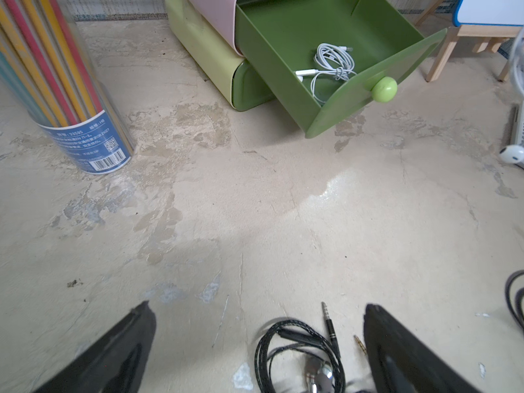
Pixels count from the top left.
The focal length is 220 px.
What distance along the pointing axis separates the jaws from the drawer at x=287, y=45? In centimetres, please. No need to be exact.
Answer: 25 cm
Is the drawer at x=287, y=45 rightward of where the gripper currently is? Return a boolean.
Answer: true
